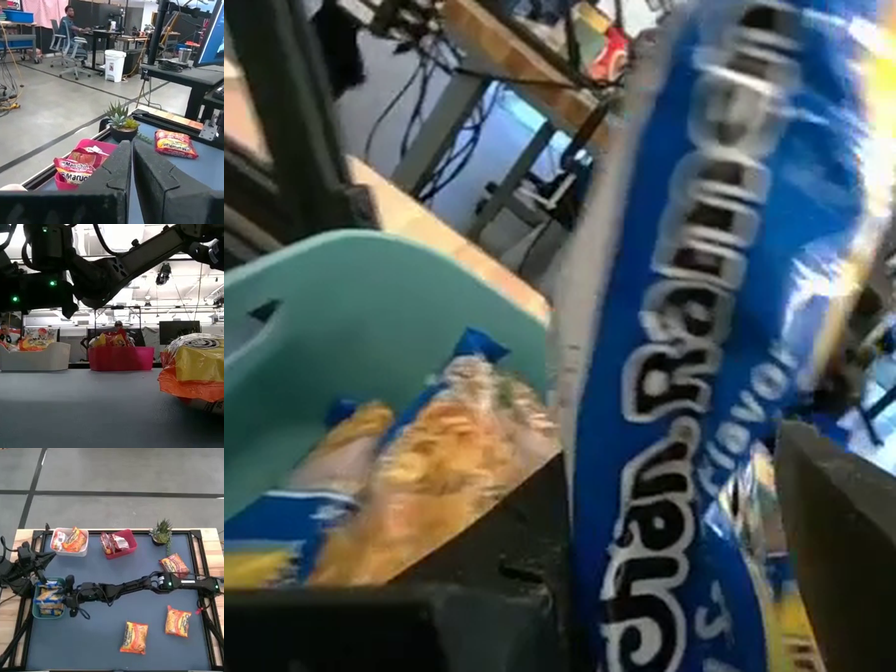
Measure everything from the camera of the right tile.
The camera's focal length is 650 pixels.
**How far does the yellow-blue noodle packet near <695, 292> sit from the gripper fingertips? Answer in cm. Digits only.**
5.0

